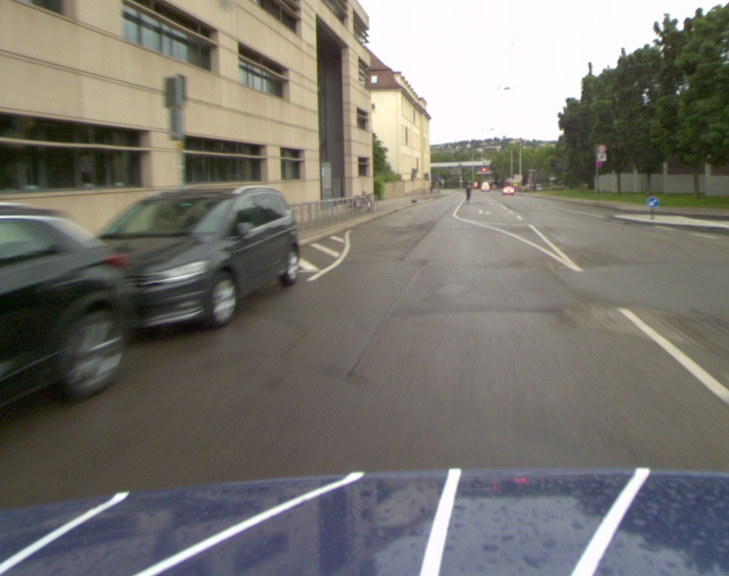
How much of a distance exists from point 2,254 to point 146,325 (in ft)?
6.38

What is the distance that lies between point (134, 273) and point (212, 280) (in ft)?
2.47

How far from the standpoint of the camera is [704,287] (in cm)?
927

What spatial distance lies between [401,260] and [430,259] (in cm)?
66

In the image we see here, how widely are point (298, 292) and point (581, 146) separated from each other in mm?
65655

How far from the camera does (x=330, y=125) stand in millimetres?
46201

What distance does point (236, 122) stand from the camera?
23.1 metres

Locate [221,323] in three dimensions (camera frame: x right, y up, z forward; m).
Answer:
(-1.54, -0.35, 6.91)

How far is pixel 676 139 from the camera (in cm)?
3632

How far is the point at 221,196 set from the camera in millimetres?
22181

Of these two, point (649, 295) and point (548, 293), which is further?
point (548, 293)

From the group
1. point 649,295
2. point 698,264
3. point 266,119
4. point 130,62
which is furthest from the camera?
point 266,119

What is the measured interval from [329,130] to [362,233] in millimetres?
28490

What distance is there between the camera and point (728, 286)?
361 inches

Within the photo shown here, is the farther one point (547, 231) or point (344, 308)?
point (547, 231)

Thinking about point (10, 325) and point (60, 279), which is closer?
point (10, 325)

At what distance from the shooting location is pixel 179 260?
6721mm

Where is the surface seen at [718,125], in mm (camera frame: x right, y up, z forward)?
(18773, 8364, 25749)

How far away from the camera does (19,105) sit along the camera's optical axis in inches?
505

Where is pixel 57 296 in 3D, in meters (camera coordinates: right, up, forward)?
(-2.17, -0.01, 4.58)

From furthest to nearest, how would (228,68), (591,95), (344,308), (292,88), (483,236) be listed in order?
(591,95), (292,88), (228,68), (483,236), (344,308)

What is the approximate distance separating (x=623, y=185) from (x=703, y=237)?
44134 mm

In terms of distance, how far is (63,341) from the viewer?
181 inches
